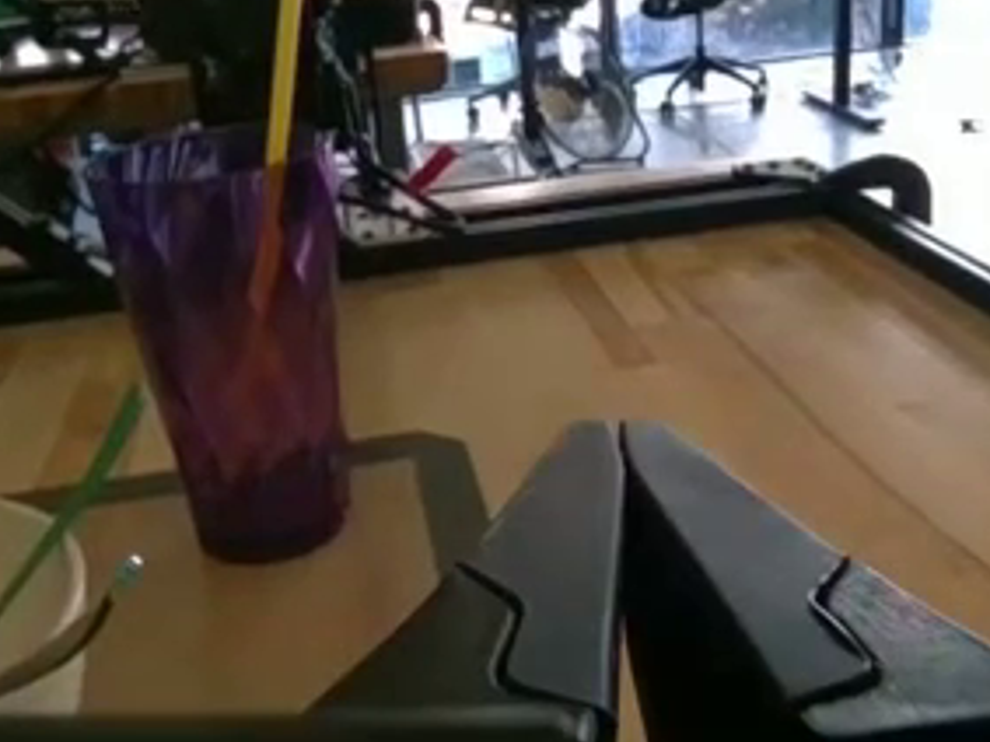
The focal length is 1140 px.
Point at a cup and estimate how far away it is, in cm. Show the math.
Location: (236, 351)
Edges: (199, 130), (304, 551)
Apparent size = √((304 - 199)² + (551 - 130)²) = 434 px
Actual size ≈ 16.9 cm
Distance = focal length × actual size / apparent size = 1140 × 16.9 / 434 = 44.4 cm
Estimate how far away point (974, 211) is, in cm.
338.4
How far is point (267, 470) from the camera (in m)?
0.427
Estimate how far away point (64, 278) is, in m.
0.725
